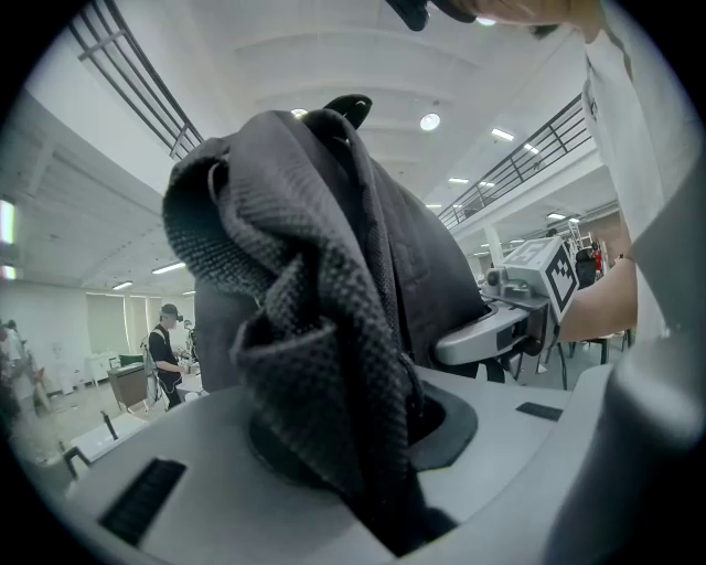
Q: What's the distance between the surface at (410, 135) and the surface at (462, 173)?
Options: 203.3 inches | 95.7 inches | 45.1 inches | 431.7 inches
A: 95.7 inches
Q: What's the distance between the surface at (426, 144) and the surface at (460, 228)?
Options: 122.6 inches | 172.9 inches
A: 122.6 inches
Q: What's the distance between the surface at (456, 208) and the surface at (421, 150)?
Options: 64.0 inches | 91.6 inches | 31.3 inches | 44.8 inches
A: 91.6 inches
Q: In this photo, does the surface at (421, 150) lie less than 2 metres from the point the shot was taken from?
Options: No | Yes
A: No
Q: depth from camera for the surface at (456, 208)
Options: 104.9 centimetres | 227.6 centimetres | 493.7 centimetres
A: 493.7 centimetres
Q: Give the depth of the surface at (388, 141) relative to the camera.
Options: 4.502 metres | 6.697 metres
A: 4.502 metres
